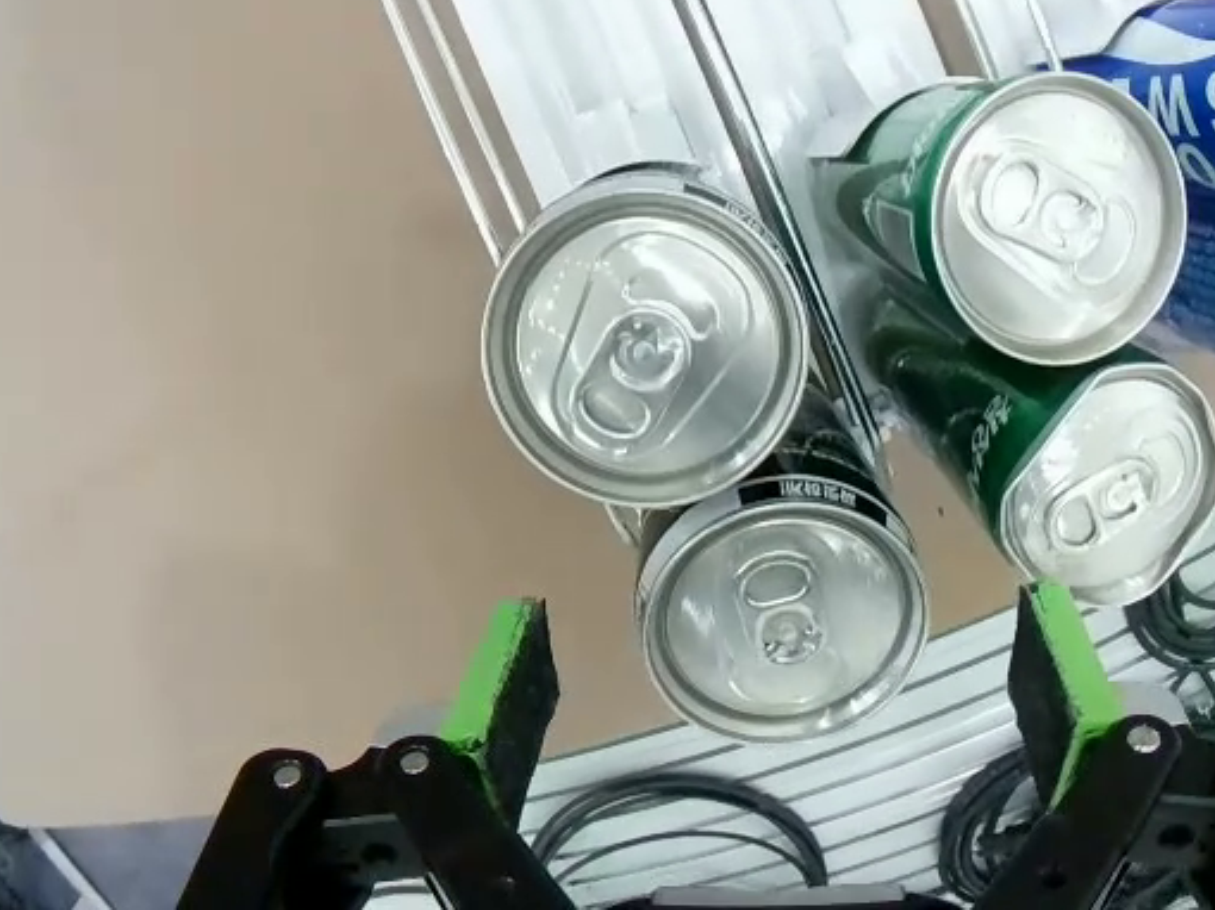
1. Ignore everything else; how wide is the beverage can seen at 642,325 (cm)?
Looks like 5 cm.
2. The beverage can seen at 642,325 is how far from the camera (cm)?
Maybe 14 cm.
